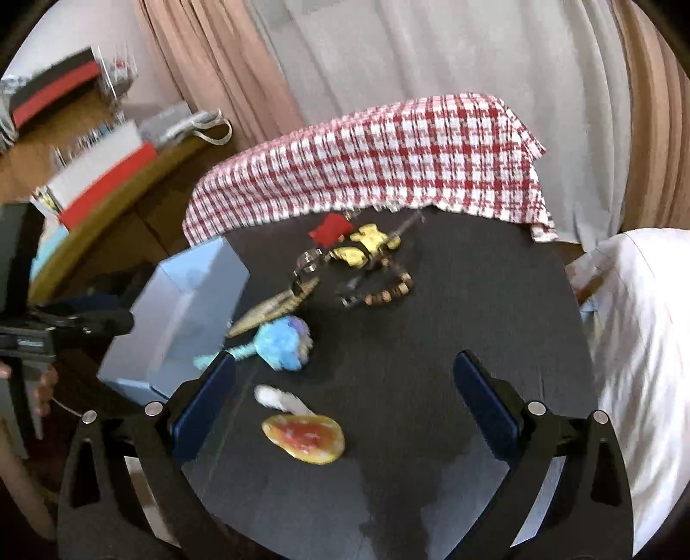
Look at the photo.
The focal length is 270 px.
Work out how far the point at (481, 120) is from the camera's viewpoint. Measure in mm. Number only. 256
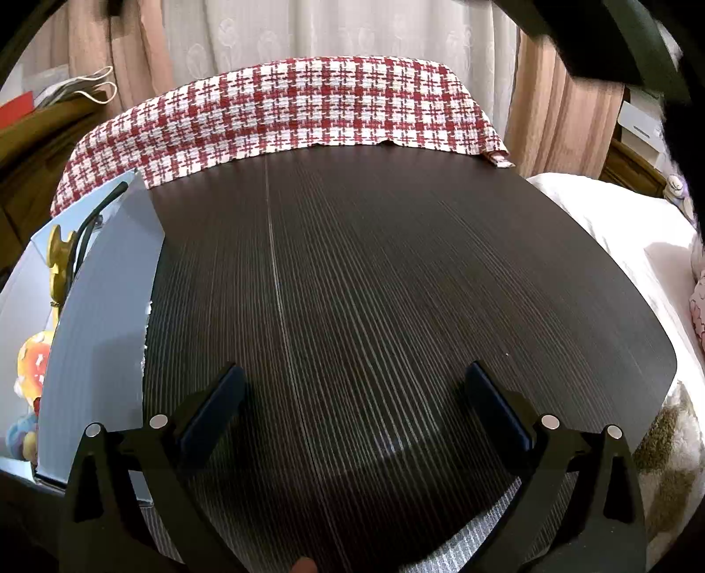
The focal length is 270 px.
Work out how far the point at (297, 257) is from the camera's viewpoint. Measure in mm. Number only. 168
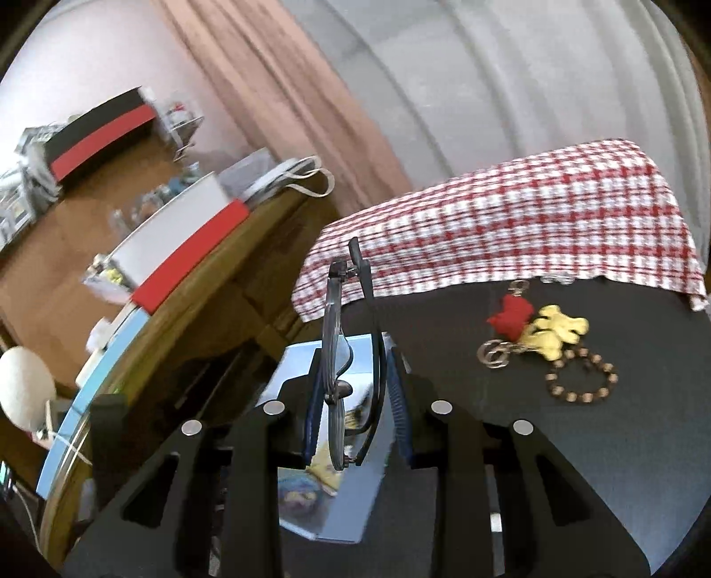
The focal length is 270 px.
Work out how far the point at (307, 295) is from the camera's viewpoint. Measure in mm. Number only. 487
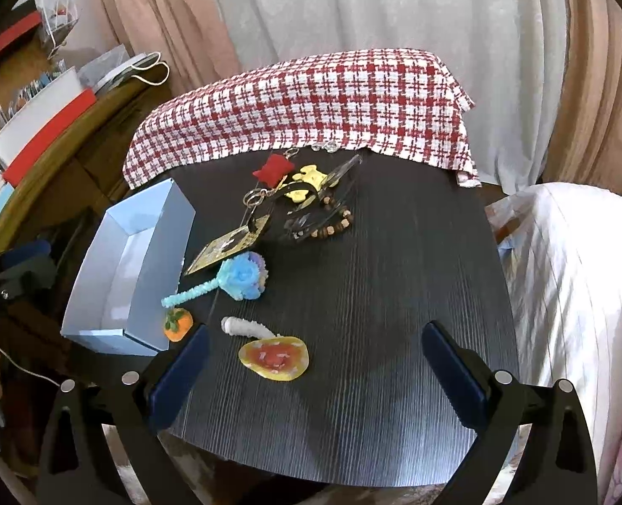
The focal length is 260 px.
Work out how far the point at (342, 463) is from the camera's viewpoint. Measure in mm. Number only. 148
